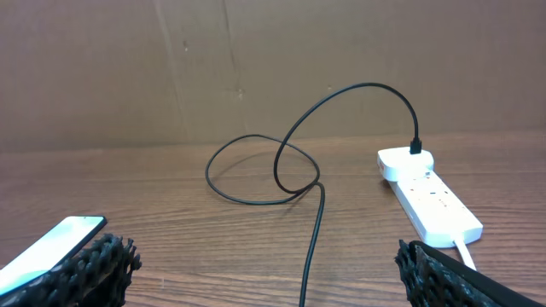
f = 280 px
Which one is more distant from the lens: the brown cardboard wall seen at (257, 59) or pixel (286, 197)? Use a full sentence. Between the brown cardboard wall seen at (257, 59) and pixel (286, 197), the object deeper in the scene is the brown cardboard wall seen at (257, 59).
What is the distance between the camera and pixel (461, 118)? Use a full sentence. As far as I can tell, pixel (461, 118) is 22.1 in from the camera.
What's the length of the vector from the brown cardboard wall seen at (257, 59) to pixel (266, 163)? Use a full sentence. A straight line from the brown cardboard wall seen at (257, 59) to pixel (266, 163) would be 8.4 in long.
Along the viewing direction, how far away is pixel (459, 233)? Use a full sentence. The depth of pixel (459, 233) is 11.9 in.
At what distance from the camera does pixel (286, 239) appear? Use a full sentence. Along the camera's viewing axis, pixel (286, 239) is 13.9 in out.
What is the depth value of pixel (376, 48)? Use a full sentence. Pixel (376, 48) is at a depth of 20.7 in.
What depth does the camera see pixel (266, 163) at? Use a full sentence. The scene depth at pixel (266, 163) is 21.3 in.
